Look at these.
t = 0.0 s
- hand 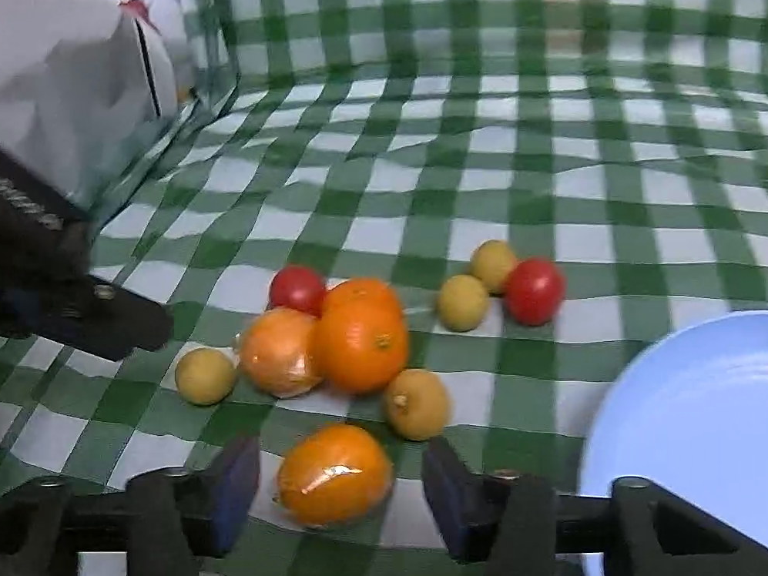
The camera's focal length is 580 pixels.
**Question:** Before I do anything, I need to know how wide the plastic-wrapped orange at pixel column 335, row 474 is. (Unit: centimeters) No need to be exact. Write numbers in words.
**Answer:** Four centimetres

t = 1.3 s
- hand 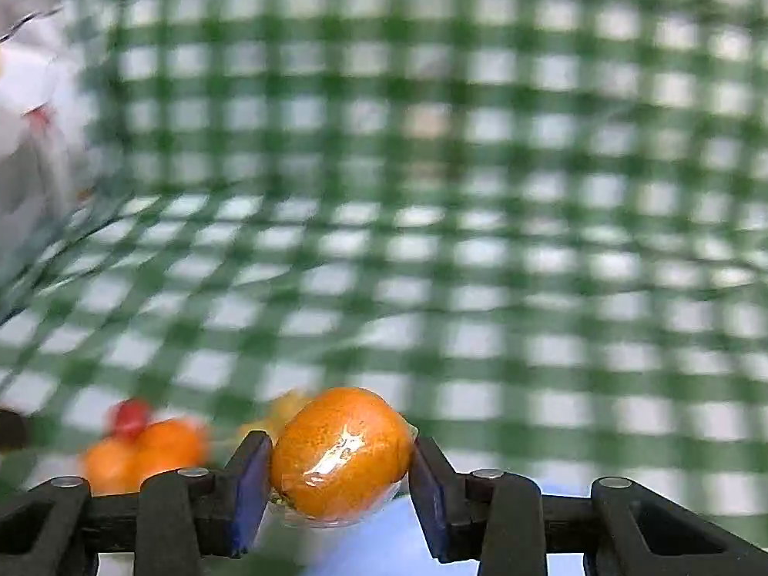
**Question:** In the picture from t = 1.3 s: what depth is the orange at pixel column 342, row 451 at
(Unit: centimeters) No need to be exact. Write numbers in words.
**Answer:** Thirteen centimetres

